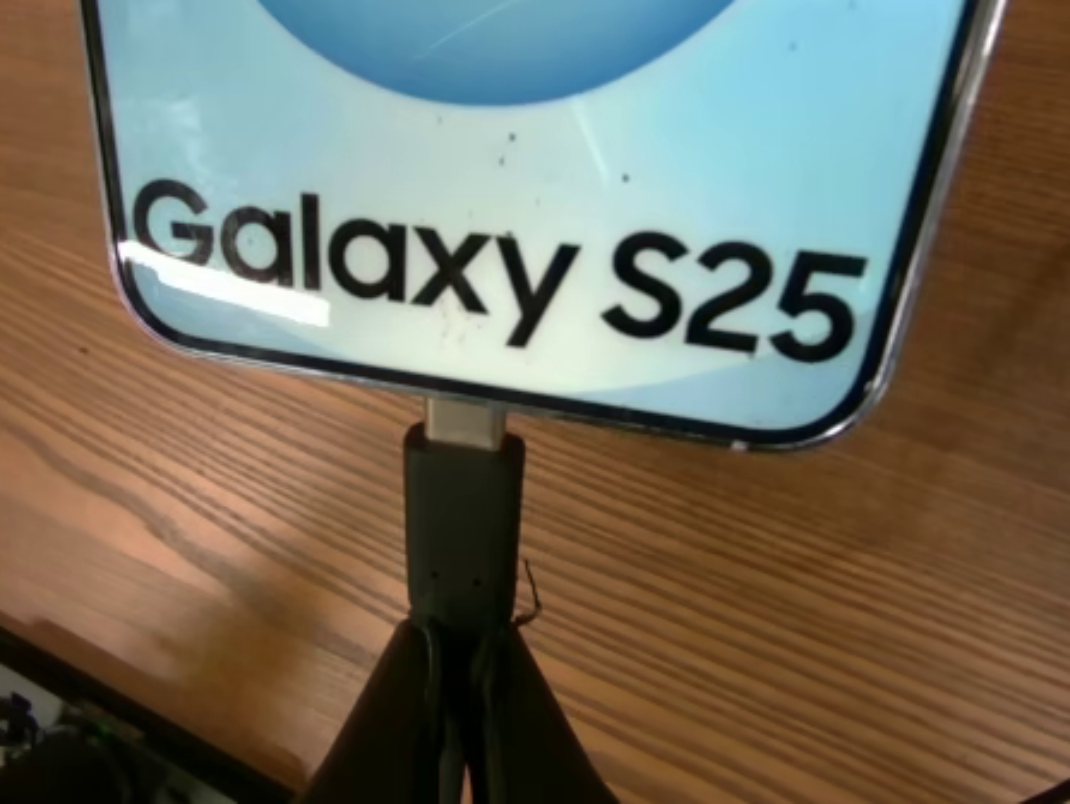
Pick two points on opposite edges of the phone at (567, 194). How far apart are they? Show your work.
Physical size ≈ 6.9 cm
Opposite edges: (106, 194), (941, 194)
Size in pixels = 941 − 106 = 835 px
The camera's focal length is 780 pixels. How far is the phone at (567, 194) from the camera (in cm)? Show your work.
Distance = focal length × physical size ÷ size in pixels = 780 × 6.9 ÷ 835 = 6.4 cm
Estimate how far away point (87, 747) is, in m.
0.400
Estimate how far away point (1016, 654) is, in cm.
28.1
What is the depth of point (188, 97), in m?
0.066
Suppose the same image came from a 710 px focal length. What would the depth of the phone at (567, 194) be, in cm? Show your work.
Distance = focal length × physical size ÷ size in pixels = 710 × 6.9 ÷ 835 = 5.9 cm
